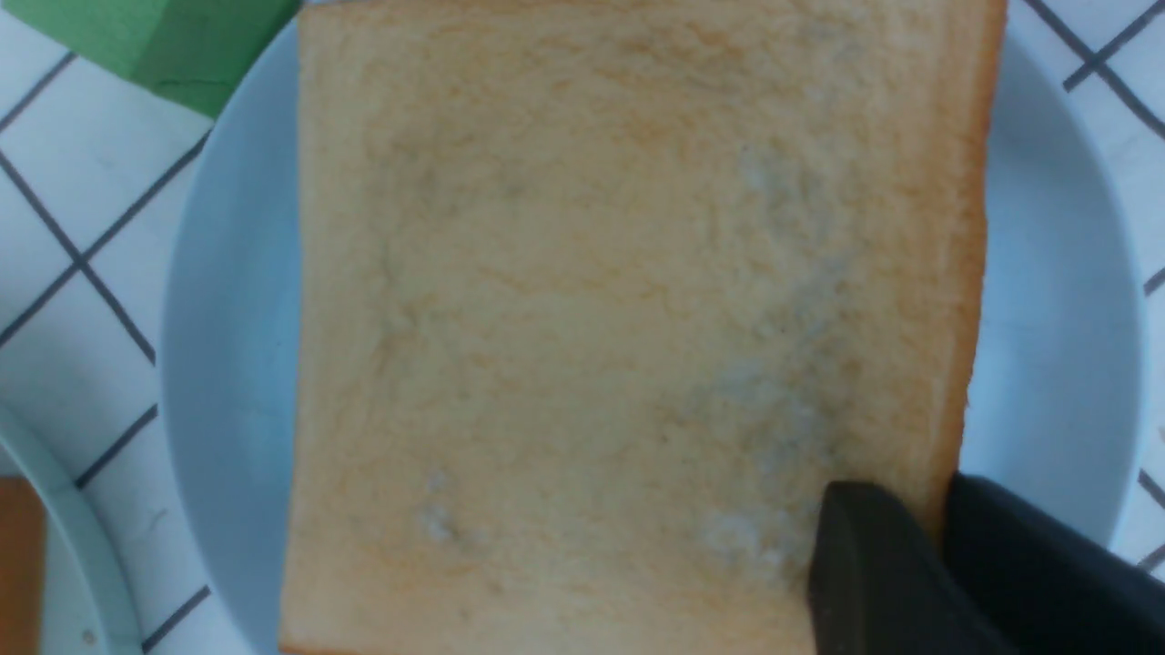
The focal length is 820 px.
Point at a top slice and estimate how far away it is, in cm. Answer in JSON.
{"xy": [592, 317], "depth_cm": 11.5}
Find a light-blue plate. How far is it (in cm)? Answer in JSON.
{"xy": [1048, 273], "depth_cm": 16.4}
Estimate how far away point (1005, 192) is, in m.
0.168
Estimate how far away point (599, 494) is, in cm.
11.8
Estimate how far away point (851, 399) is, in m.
0.112
